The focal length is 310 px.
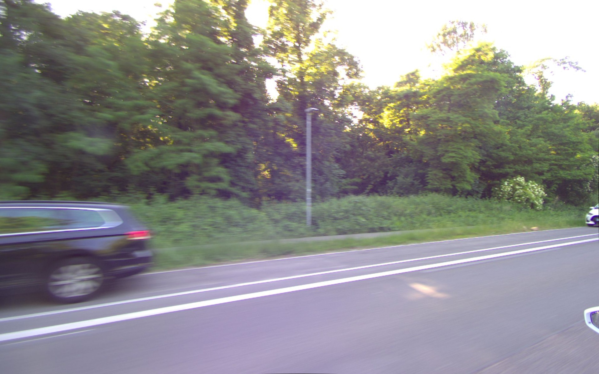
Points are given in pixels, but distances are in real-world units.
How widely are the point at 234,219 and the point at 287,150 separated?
7572mm

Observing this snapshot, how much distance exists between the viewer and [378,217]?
1607 cm

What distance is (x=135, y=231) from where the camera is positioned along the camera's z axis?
5137 mm

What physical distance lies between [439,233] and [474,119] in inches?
440

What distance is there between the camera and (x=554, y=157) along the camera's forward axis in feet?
88.4

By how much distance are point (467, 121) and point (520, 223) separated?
23.5ft

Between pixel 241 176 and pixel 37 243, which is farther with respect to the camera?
pixel 241 176

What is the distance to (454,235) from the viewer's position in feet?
40.2

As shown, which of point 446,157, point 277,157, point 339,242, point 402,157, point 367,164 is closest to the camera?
point 339,242

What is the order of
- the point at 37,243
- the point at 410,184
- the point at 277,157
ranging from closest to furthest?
the point at 37,243 < the point at 277,157 < the point at 410,184

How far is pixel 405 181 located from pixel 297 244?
18106mm

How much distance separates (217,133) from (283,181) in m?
4.17

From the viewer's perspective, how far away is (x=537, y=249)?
876 centimetres

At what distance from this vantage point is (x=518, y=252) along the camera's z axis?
27.1ft

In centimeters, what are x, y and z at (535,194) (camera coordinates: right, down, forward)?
(1925, 38, 2526)

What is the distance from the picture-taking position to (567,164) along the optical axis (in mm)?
27979

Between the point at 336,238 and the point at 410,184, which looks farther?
the point at 410,184

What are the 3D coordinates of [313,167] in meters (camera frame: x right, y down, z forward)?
(0.81, -1.46, 21.07)

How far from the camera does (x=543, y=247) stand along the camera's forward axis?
9135mm

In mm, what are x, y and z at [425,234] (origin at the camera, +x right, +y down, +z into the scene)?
(4744, 1685, 11803)

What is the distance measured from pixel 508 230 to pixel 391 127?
72.3 ft

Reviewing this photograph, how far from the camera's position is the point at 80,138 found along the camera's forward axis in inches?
471

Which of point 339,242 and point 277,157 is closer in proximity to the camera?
point 339,242
